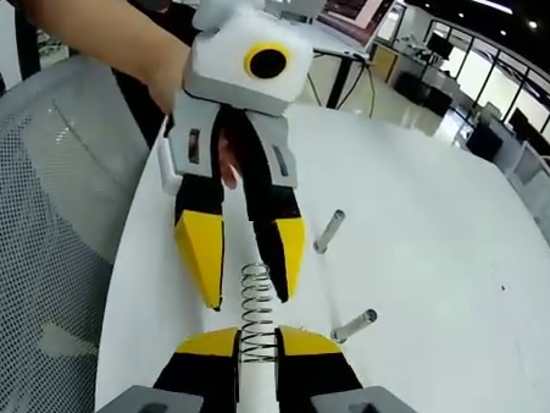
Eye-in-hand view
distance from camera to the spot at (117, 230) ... 0.26 metres
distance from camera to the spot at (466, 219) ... 0.42 metres
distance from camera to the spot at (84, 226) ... 0.21 metres
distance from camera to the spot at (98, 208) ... 0.24 metres
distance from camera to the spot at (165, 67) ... 0.18 metres
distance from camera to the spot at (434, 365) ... 0.20 metres
